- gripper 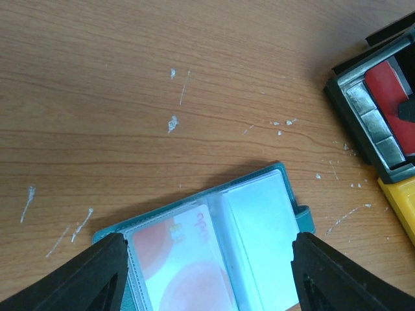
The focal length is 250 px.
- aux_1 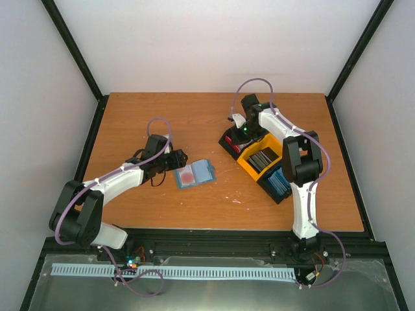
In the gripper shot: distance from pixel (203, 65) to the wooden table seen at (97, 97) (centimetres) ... 8.5
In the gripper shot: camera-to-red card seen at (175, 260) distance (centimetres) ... 15.3
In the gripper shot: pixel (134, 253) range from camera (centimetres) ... 14.1
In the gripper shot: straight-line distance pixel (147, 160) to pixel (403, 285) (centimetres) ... 31.3
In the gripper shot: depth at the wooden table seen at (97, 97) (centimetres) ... 15.9
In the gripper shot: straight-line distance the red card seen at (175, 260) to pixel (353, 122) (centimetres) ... 21.0
